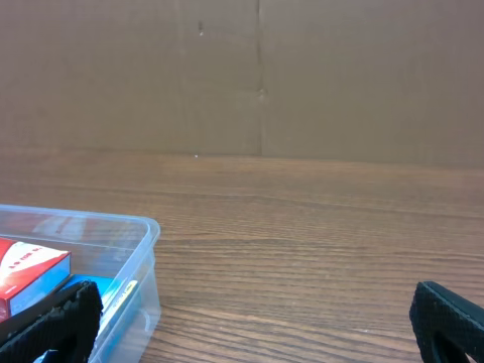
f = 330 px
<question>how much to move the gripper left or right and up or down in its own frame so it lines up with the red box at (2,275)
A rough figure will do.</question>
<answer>left: 198 mm; down: 104 mm</answer>
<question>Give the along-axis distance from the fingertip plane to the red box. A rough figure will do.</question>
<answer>129 mm</answer>
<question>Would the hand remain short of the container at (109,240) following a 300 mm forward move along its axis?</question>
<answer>no</answer>
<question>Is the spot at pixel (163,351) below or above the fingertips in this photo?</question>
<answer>below</answer>
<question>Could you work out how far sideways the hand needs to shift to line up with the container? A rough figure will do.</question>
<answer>left: 127 mm</answer>
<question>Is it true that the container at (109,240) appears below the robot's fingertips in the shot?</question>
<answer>no</answer>
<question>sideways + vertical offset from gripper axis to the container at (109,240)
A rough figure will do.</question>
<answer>left: 127 mm; down: 98 mm</answer>
